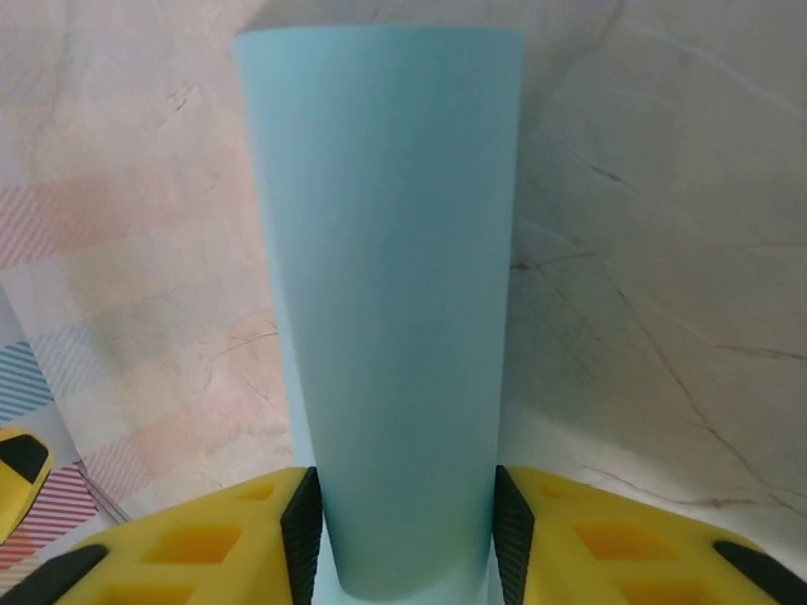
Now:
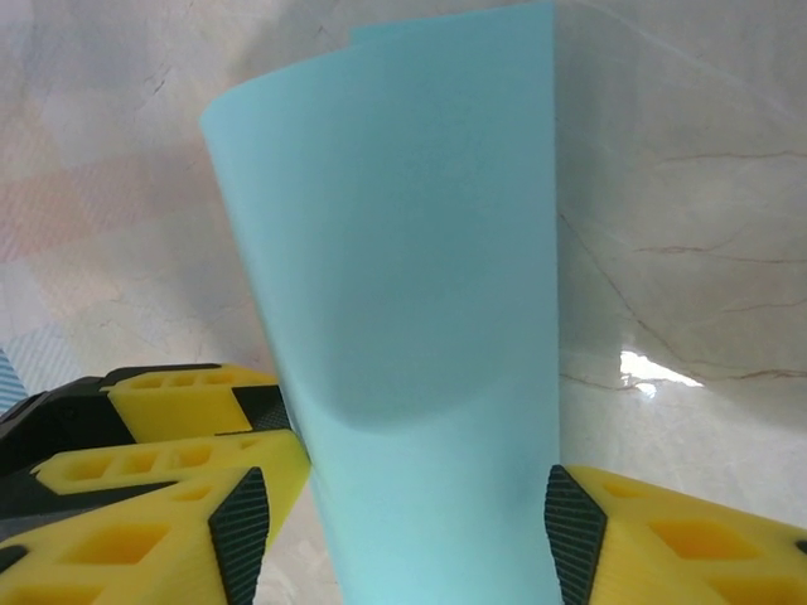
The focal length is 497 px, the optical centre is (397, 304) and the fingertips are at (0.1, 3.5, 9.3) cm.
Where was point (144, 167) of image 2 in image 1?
[162, 186]
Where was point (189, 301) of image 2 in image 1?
[201, 326]
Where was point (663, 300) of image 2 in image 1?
[746, 410]
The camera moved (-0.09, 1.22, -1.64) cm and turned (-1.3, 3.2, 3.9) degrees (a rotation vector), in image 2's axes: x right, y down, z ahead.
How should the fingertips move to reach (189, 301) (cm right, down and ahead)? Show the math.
Same point in image 1: (201, 326)
Lens distortion: small
With the camera's turn undone = (201, 326) rotated by (1.3, -3.2, -3.9) degrees = (170, 330)
Disparity in y = 330 - 301 = 29 px
Pixels from centre = 330 - 304 = 26 px
Depth = (focal length · move down - pixels from centre · move ahead) / disparity = (497 · 1.22 - 26 · (-1.64)) / 29 = (606.34 - (-42.64)) / 29 = 648.98 / 29 = 22.4 cm
Right of the camera = (x - centre x) · depth / focal length = (189 - 397) · 22.4 / 497 = -9.4 cm
Down from the camera = (y - centre y) · depth / focal length = (301 - 304) · 22.4 / 497 = -0.1 cm
Offset = (right, down, depth) - fingertips = (-9.4, -0.1, 22.4) - (0.1, 3.5, 9.3) = (-9.5, -3.6, 13.1) cm
Between the fingers? no
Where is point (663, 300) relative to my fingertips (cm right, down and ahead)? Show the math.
Same point in image 1: (746, 410)
Lens distortion: small
With the camera's turn undone = (746, 410) rotated by (1.3, -3.2, -3.9) degrees = (711, 373)
Disparity in y = 373 - 300 = 73 px
Pixels from centre = 373 - 304 = 69 px
Depth = (focal length · move down - pixels from centre · move ahead) / disparity = (497 · 1.22 - 69 · (-1.64)) / 73 = (606.34 - (-113.16)) / 73 = 719.5 / 73 = 9.9 cm
Right of the camera = (x - centre x) · depth / focal length = (663 - 397) · 9.9 / 497 = 5.3 cm
Down from the camera = (y - centre y) · depth / focal length = (300 - 304) · 9.9 / 497 = -0.1 cm
Offset = (right, down, depth) - fingertips = (5.3, -0.1, 9.9) - (0.1, 3.5, 9.3) = (5.2, -3.6, 0.6) cm
Between the fingers? no
